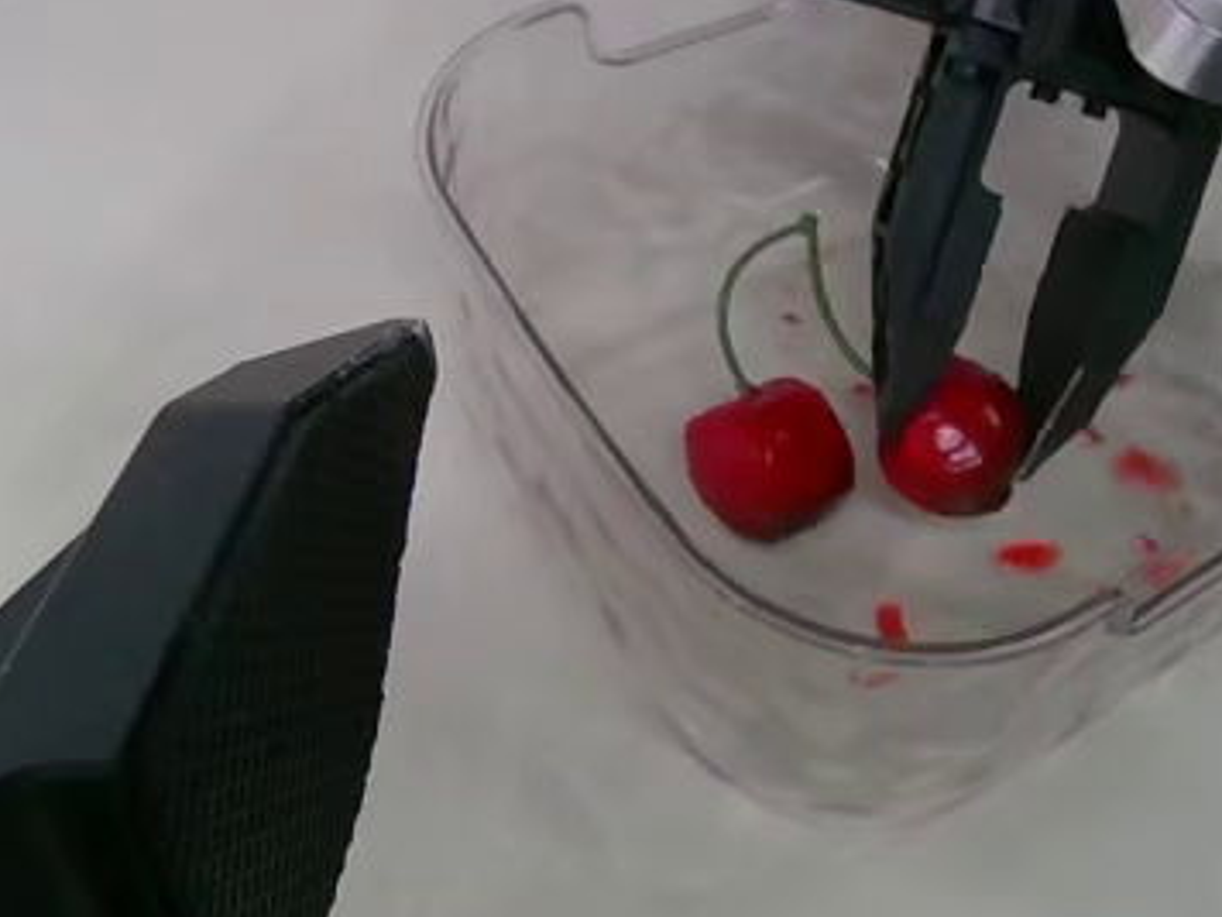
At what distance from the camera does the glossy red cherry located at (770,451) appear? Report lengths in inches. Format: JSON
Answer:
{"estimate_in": 9.9}
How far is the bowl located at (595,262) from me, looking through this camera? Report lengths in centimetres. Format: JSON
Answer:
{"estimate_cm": 29.3}
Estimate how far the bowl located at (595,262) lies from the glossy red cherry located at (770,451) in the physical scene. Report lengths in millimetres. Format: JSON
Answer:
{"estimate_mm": 65}
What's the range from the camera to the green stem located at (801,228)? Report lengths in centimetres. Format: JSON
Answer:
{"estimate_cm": 30.8}
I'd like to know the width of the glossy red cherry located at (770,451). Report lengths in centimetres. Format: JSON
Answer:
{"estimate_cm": 3.0}
